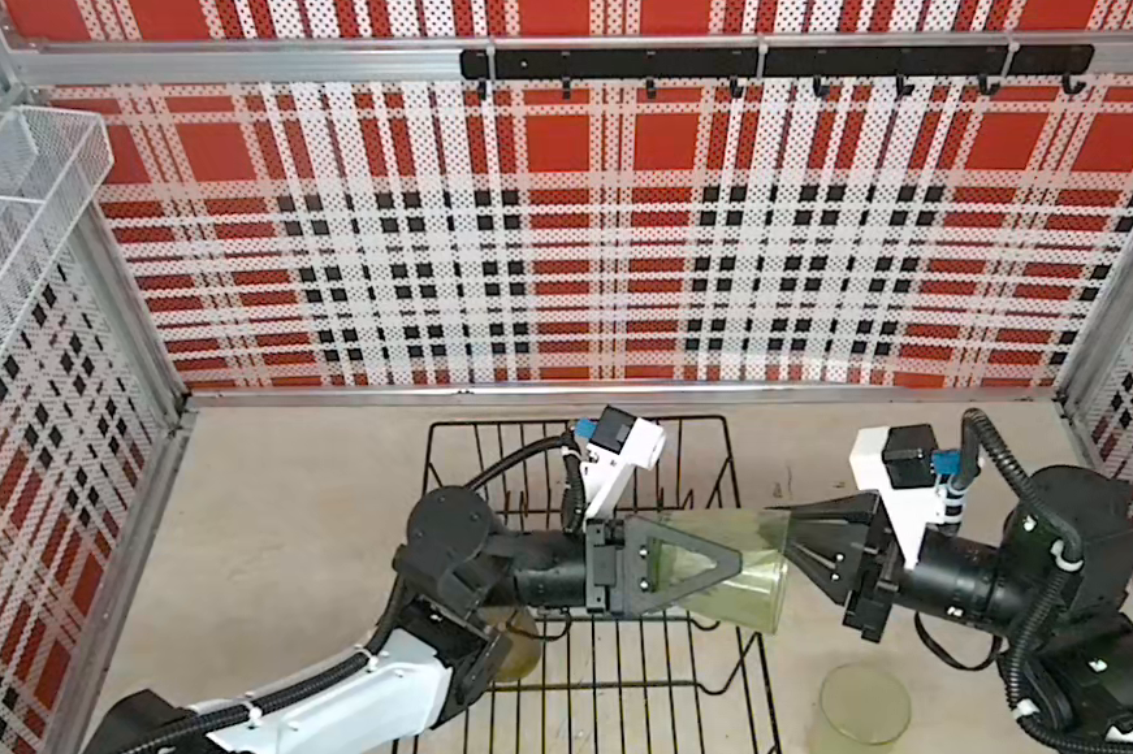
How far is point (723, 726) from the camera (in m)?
0.943
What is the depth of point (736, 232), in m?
1.113
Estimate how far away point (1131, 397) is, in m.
1.161
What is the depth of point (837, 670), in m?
0.855
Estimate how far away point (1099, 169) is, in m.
1.039
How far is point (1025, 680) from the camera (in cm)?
56.9
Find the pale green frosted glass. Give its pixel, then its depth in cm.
(848, 739), 82.9 cm
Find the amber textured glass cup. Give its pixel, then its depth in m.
(519, 658), 0.941 m
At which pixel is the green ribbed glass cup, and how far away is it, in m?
(765, 538), 0.682 m
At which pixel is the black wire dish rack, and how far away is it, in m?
(670, 711), 0.929 m
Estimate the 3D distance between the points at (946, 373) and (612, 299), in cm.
45.6
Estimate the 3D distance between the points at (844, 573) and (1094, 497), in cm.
16.3
